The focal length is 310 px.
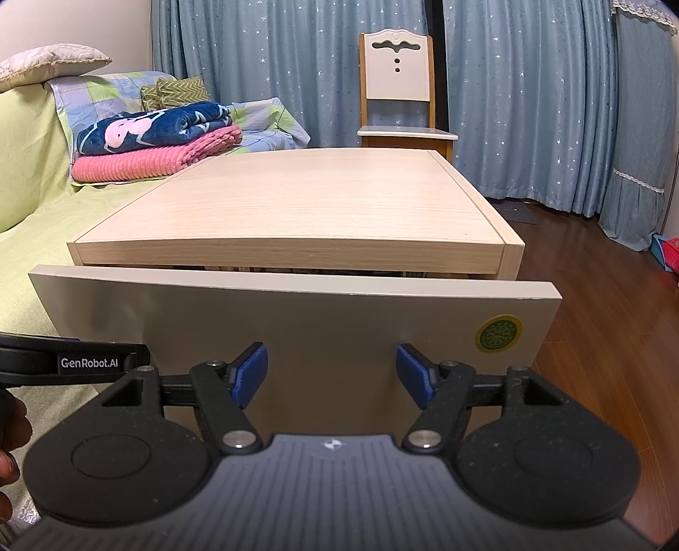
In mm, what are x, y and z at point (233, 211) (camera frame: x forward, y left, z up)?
(257, 80, 50)

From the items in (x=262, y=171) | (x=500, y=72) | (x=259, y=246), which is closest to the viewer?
(x=259, y=246)

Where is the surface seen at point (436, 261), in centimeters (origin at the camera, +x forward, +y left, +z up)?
(20.2, -7.1, 0.6)

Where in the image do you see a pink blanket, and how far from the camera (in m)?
[140,163], 0.755 m

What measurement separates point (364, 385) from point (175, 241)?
169mm

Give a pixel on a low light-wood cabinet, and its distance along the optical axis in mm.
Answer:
(297, 208), 252 mm

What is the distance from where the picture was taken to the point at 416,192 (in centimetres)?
27.7

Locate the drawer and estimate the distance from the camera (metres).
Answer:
[272, 322], 0.148 metres

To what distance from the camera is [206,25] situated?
1323 mm

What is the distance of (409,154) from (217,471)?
457mm

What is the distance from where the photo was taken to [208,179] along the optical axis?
0.370 meters

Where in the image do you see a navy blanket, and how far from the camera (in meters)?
(157,127), 0.726 meters

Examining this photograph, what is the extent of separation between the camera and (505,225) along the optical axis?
0.698 ft

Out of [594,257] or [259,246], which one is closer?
[259,246]

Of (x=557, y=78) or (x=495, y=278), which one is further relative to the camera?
(x=557, y=78)

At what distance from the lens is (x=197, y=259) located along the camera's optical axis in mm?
227

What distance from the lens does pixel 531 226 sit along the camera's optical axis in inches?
52.99

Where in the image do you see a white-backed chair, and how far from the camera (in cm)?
[397,85], 136.2 cm

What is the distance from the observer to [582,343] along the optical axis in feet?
2.206

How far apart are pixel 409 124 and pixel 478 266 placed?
1560 millimetres

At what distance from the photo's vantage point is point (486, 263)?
19.7 centimetres

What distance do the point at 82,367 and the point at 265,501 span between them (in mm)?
137

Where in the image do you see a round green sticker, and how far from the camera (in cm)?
[499,334], 13.8 cm
